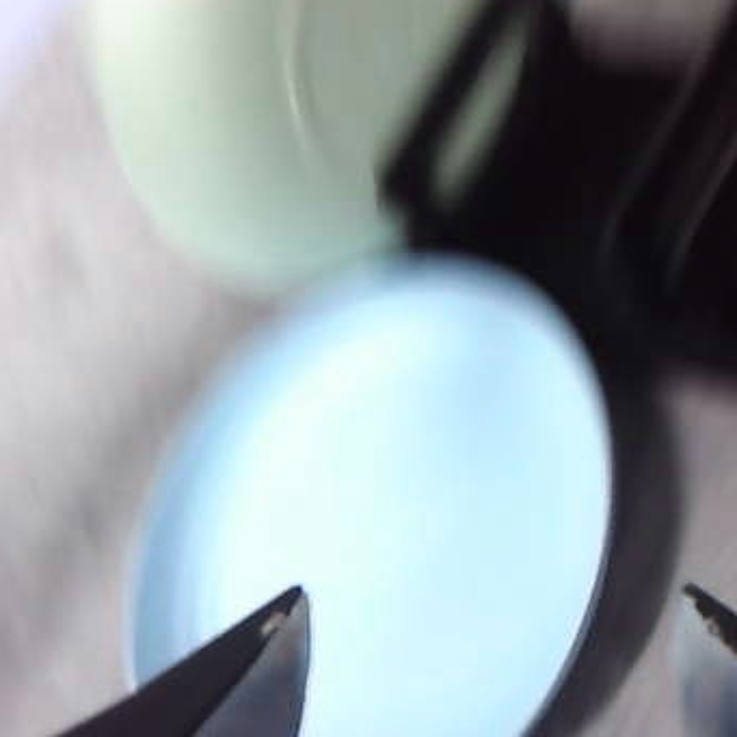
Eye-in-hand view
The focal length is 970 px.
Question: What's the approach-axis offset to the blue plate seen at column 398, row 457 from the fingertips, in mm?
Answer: 215mm

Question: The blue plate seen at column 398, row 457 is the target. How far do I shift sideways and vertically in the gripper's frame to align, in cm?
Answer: 3.5cm to the left / 6.9cm down

